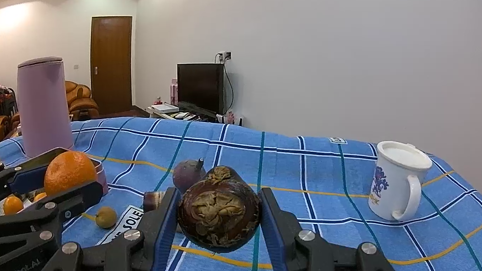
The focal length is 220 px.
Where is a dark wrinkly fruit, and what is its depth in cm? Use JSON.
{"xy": [219, 210], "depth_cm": 9.7}
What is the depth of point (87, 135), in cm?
47.4
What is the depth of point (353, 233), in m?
0.208
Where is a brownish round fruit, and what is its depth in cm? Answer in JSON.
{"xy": [105, 218], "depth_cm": 22.1}
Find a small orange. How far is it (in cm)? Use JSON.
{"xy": [72, 168], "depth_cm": 13.0}
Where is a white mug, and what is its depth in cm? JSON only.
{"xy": [402, 165], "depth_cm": 20.3}
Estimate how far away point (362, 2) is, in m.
0.859
